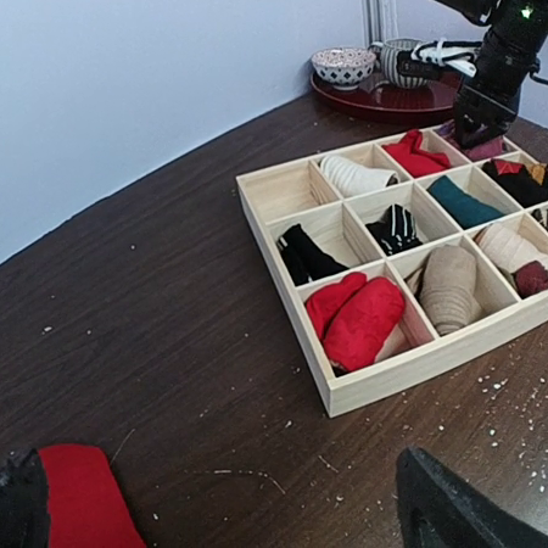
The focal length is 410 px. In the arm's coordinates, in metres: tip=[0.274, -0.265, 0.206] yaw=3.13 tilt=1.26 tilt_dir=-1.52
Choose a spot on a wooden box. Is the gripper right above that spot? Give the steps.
Wooden box: pixel (289, 194)
Where the gripper would land: below the image
Error right in the image: about 0.042 m
Error up in the image: about 0.359 m
Image right, in the arm's axes = (cos(yaw), sin(yaw)) = (cos(3.13), sin(3.13)) = (-1.000, 0.012)
Image up, in the arm's axes = (-sin(yaw), cos(yaw)) = (-0.012, -1.000)
Move = error right * image right + error up * image up = 0.042 * (-1.000, 0.012) + 0.359 * (-0.012, -1.000) = (-0.046, -0.358) m
Goal = tip + move = (0.274, -0.265) + (-0.046, -0.358) = (0.228, -0.623) m
Length of the move = sqrt((-0.046)^2 + (-0.358)^2) = 0.361 m
Lined up (within 0.02 m)? 0.361 >= 0.02, so no
